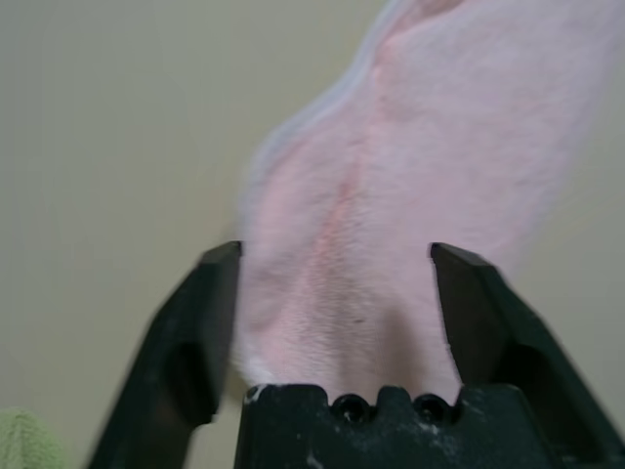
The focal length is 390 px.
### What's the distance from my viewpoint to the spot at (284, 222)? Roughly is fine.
About 19cm

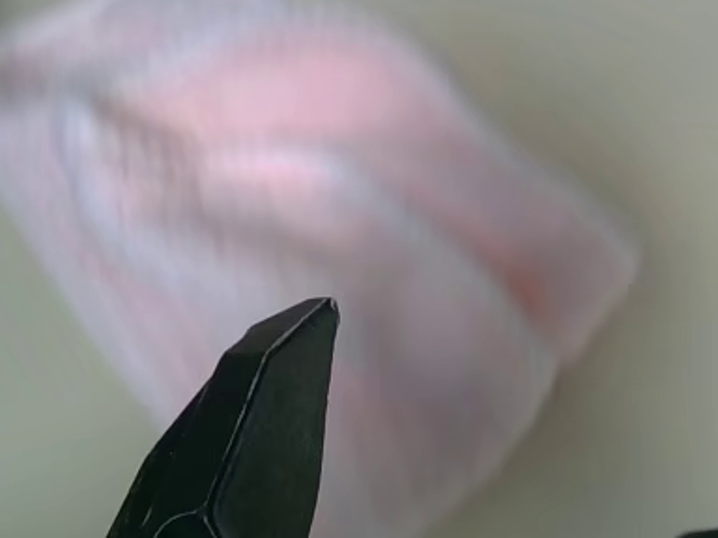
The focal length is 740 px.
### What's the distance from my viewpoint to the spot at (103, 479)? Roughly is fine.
About 25cm

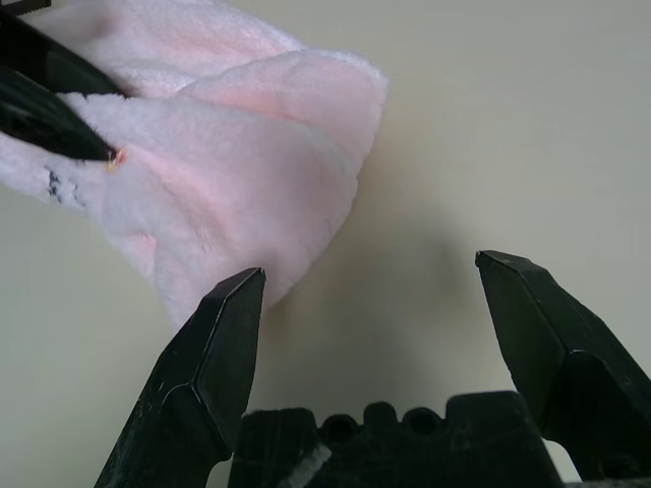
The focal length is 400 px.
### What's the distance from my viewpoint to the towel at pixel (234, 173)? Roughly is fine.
About 17cm

